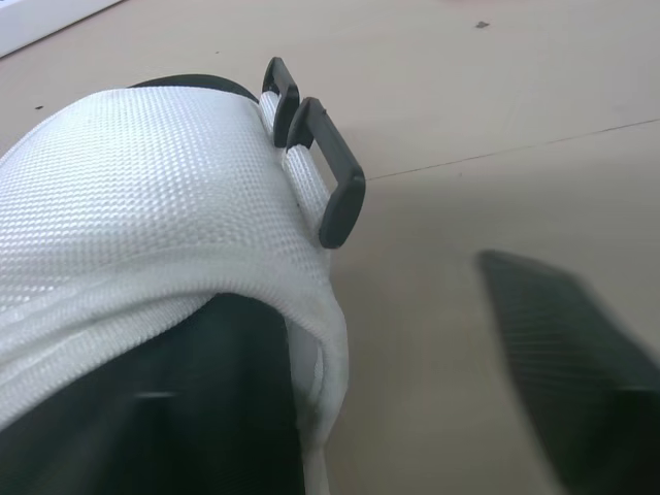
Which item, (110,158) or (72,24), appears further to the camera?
(72,24)

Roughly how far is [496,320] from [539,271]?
0.015 meters

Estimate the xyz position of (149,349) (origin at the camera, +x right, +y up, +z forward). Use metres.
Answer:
(-0.029, -0.017, 0.064)

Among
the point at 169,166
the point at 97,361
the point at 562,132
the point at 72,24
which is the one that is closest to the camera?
the point at 97,361

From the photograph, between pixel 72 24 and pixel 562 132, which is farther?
pixel 72 24

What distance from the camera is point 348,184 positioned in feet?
0.280

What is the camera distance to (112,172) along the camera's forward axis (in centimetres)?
8.8

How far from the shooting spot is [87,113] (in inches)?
4.34

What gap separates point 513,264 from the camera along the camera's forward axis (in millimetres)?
87

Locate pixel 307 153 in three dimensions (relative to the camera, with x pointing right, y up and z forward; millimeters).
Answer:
(-7, 25, 110)

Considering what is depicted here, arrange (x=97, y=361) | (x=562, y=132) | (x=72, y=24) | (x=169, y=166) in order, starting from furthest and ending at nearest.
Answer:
(x=72, y=24) > (x=562, y=132) > (x=169, y=166) > (x=97, y=361)

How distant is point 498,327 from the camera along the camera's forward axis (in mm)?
87

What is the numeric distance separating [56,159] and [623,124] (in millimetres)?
199

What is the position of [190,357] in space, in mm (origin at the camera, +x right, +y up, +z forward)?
(-22, -18, 63)

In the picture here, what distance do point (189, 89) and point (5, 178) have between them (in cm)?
5.3

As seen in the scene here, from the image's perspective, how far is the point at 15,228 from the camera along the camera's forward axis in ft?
0.265

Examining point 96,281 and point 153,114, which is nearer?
point 96,281

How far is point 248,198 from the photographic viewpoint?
0.087 metres

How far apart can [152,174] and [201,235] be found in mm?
22

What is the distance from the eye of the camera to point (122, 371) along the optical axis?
62 mm

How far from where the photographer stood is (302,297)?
0.256 ft

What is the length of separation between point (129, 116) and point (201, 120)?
1.9 cm
